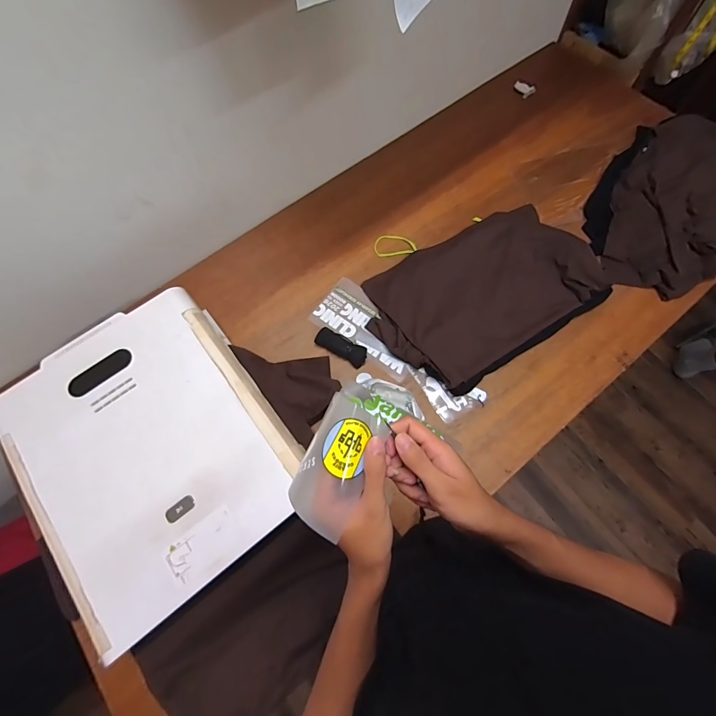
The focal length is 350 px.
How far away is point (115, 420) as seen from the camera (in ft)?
2.087

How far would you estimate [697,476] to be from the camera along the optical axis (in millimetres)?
1485

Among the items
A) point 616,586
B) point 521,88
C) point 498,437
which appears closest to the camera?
point 616,586

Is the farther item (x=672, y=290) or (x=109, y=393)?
(x=672, y=290)

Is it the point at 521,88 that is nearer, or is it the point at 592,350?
the point at 592,350

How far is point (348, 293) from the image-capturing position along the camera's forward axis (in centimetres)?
90.2

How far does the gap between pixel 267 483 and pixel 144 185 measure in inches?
28.94

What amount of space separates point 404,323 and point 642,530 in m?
1.436

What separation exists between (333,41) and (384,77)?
0.166 meters

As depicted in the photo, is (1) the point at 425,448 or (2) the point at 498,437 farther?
(2) the point at 498,437

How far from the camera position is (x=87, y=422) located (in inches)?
24.76

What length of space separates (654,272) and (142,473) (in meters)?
1.204

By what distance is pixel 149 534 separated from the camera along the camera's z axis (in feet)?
1.842

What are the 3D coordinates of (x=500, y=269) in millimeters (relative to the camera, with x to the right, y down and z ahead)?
(364, -226, 895)

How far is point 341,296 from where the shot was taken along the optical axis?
2.968 feet

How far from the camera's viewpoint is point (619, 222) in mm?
904

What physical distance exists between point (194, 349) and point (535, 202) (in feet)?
3.187

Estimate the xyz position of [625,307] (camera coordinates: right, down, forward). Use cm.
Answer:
(66.4, -12.5, 86.2)

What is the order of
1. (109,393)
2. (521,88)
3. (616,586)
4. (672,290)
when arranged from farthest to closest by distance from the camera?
1. (521,88)
2. (672,290)
3. (109,393)
4. (616,586)

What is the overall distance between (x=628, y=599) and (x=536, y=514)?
1.255 meters

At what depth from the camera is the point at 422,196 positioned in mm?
1017

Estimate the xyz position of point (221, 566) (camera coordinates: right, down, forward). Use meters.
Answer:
(-0.212, 0.325, 0.544)

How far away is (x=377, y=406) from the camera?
0.707 metres
